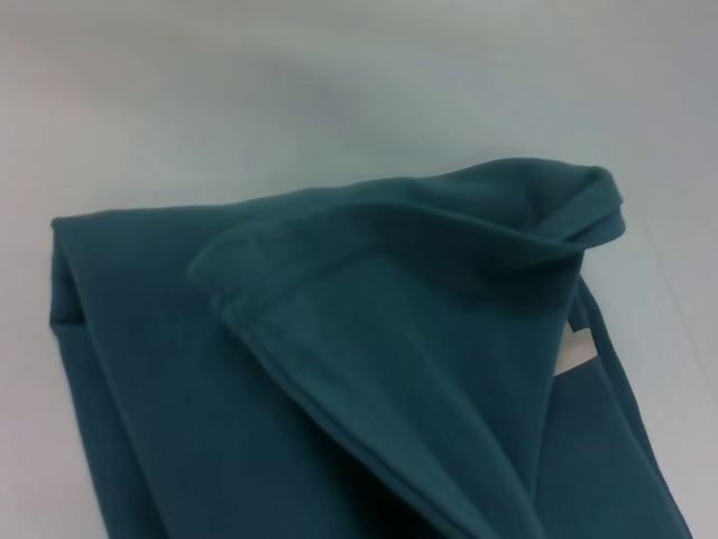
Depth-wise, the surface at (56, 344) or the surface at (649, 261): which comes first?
the surface at (56, 344)
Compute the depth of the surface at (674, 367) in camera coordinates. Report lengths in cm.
~34.6 cm
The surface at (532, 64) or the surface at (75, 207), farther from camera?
the surface at (532, 64)
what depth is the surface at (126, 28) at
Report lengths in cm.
~26.5 cm
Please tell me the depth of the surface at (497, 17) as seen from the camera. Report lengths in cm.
~38.9 cm
